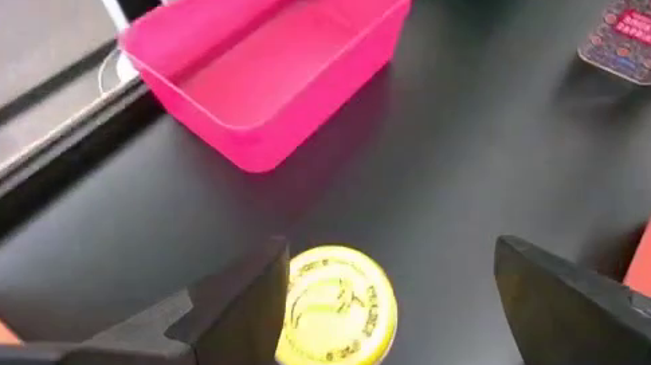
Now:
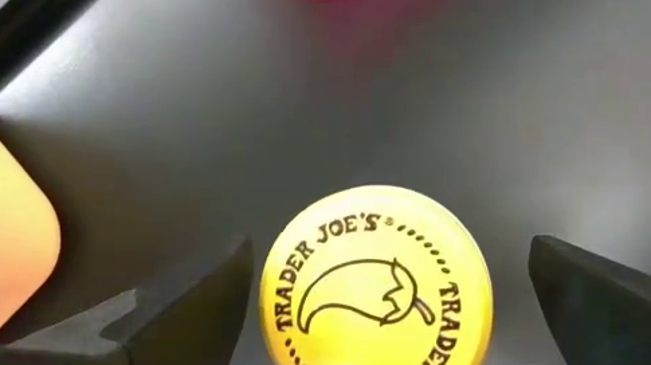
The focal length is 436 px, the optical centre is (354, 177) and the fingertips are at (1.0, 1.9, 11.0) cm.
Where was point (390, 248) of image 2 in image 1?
[337, 273]
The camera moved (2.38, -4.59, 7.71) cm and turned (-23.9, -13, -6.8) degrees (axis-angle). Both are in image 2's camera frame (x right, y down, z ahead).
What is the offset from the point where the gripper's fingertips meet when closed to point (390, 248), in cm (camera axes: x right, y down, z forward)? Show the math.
Same point in image 1: (337, 273)
Lens distortion: small
Without the rotation = (337, 273) rotated by (23.9, 13, 6.8) degrees = (438, 91)
Parallax in y = 91 - 248 = -157 px
Pixels from centre = 91 - 177 = -86 px
Depth = (focal length * move down - pixels from centre * move ahead) / parallax = (436 * (-4.59) - (-86) * 7.71) / (-157) = (-2001.24 - (-663.06)) / (-157) = -1338.18 / (-157) = 8.5 cm
Right of the camera = (x - centre x) * depth / focal length = (390 - 354) * 8.5 / 436 = 0.7 cm
Down from the camera = (y - centre y) * depth / focal length = (248 - 177) * 8.5 / 436 = 1.4 cm
Offset = (right, down, depth) - fingertips = (0.7, 1.4, 8.5) - (1.0, 1.9, 11.0) = (-0.3, -0.5, -2.5) cm
Between the fingers? maybe
